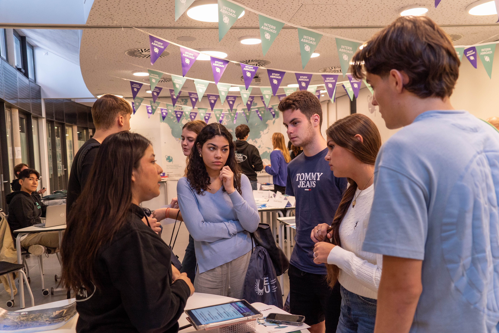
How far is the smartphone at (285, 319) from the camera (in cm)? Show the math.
Edges: (266, 316), (304, 320)
True span across the view ≈ 15.4 cm
Span in pixels = √((304 - 266)² + (320 - 316)²) = 38 px
Focal length ≈ 350 px
Distance = focal length × true span / span in pixels = 350 × 15.4 / 38 = 141.8 cm
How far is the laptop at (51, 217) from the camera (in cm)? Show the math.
Edges: (33, 225), (66, 221)
True span across the view ≈ 38.6 cm
Span in pixels = √((66 - 33)² + (225 - 221)²) = 33 px
Distance = focal length × true span / span in pixels = 350 × 38.6 / 33 = 409.4 cm
